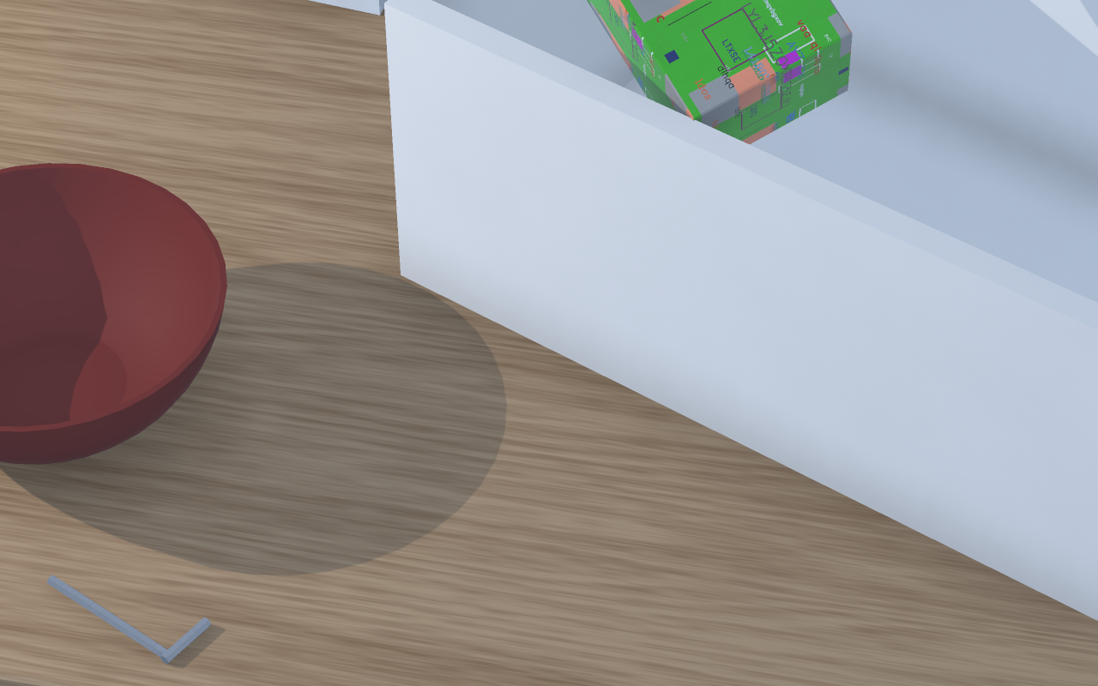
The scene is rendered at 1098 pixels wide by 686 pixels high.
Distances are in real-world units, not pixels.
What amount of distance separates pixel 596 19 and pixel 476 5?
0.122m

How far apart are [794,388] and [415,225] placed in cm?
21.1

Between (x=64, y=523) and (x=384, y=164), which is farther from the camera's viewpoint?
(x=384, y=164)

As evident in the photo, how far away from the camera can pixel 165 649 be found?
156.5 centimetres

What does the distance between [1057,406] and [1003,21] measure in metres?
0.300

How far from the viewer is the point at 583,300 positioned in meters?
1.656

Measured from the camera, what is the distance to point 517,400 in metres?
1.672

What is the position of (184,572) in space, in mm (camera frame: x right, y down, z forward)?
(-162, 102, 1602)

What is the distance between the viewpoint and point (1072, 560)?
156.0 centimetres

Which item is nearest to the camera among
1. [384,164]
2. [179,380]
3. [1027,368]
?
[1027,368]

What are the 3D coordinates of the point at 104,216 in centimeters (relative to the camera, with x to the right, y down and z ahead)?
(-21.0, -6.0, 170.1)

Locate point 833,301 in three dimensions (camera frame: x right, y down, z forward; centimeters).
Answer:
(12.2, -1.8, 155.0)

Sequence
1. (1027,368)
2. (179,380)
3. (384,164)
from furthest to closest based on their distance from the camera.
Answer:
(384,164) > (179,380) > (1027,368)

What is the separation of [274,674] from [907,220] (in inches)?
13.21

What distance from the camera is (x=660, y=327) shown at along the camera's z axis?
1634 mm

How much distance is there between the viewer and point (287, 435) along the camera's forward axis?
1.659m

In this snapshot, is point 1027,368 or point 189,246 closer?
point 1027,368

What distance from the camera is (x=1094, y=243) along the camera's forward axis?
1736mm

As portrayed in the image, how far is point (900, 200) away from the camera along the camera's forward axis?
1759mm

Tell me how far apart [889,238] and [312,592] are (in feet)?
0.996

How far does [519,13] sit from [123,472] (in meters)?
0.283

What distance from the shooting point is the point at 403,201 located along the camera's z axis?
169.3 centimetres
